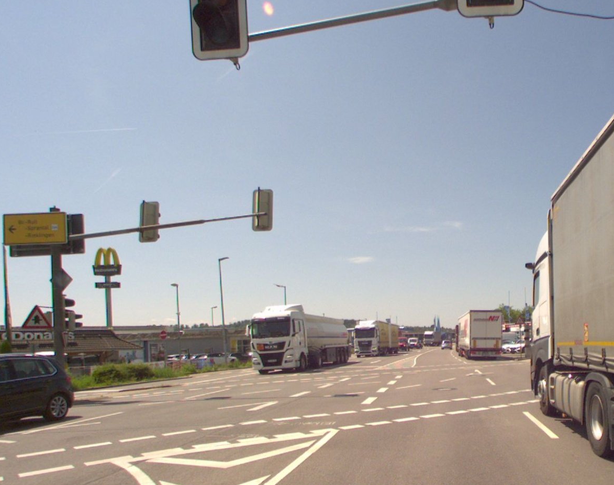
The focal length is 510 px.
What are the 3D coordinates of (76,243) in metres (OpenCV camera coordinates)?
(-7.26, 0.22, 19.29)

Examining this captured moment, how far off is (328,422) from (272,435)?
1.53 m

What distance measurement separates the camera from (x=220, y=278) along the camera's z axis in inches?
1717

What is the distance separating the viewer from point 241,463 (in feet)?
20.9

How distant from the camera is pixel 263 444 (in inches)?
296

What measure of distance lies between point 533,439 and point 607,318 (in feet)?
8.12

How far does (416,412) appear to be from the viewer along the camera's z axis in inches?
401

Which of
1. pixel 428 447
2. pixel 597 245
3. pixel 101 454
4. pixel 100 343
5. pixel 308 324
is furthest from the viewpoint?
pixel 100 343

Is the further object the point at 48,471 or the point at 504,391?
the point at 504,391

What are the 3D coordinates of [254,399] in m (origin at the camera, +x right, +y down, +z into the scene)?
(-1.43, 4.36, 14.51)

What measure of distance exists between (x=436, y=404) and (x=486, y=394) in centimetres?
251

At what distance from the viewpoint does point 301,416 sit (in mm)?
10393

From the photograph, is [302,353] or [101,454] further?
[302,353]

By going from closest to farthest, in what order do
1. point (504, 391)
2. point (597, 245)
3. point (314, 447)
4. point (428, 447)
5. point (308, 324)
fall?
point (597, 245) < point (428, 447) < point (314, 447) < point (504, 391) < point (308, 324)

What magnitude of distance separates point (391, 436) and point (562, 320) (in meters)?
3.32

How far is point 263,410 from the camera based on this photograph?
1157 centimetres

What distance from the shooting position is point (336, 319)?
38.8 meters

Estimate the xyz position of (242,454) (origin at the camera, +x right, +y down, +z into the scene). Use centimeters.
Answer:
(-88, 287, 700)

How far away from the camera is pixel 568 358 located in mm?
7125

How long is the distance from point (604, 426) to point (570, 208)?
323cm

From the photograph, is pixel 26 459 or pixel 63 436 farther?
pixel 63 436

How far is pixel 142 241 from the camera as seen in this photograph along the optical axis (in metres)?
18.5

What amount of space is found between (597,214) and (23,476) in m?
7.64
